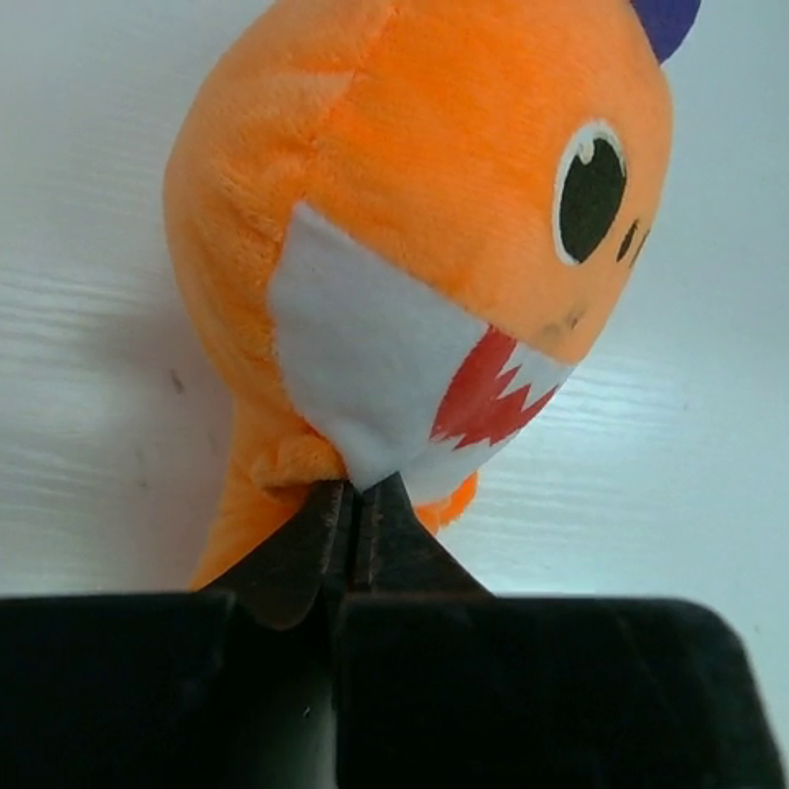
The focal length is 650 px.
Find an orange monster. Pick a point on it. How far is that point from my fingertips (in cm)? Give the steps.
Where the fingertips would meet: pixel (364, 473), depth ≈ 14.9 cm
Orange monster: pixel (415, 184), depth ≈ 9.9 cm
Ahead = object depth - fingertip depth = 9.9 - 14.9 = -5.0 cm
Right of the fingertips ≈ 1.0 cm
Down from the fingertips ≈ -5.0 cm
Straight-line distance = sqrt(ahead^2 + right^2 + down^2) = sqrt((-5.0)^2 + 1.0^2 + (-5.0)^2) = 7.1 cm
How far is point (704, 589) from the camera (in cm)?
24.6
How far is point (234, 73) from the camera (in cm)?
10.7
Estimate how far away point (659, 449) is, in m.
0.233
